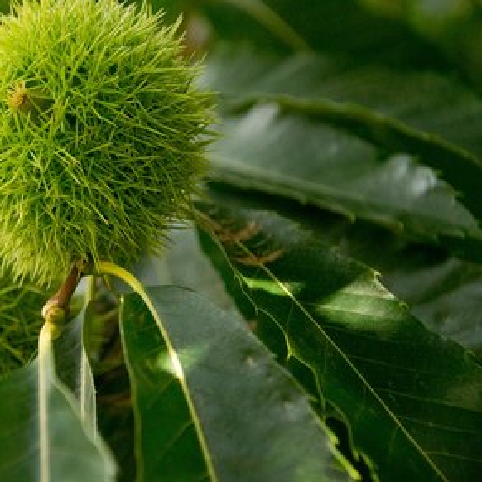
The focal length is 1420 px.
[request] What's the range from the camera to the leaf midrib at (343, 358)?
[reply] 0.302 meters or so.
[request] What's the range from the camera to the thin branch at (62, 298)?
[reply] 0.314 meters or so.
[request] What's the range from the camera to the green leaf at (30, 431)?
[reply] 0.277 meters or so.
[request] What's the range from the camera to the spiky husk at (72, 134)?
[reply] 0.300 meters or so.
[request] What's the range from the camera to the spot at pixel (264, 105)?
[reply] 0.406 meters or so.
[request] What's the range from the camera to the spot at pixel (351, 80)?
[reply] 0.401 meters or so.
